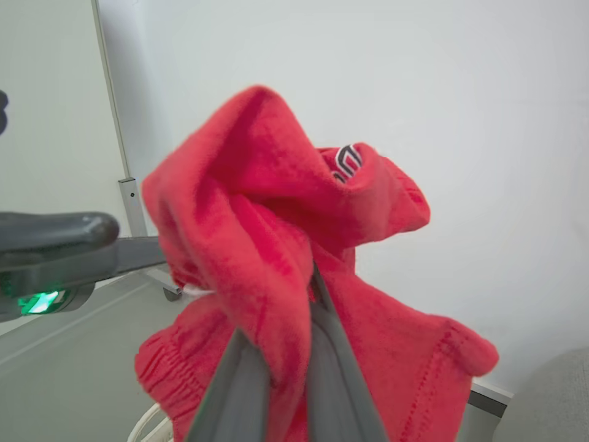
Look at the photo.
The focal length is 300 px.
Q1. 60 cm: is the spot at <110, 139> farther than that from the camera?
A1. Yep

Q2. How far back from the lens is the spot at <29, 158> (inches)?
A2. 27.5

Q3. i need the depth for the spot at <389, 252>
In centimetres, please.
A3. 63.0

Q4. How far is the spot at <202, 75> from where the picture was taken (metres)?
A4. 0.776

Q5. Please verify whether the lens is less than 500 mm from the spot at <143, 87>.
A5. Nope

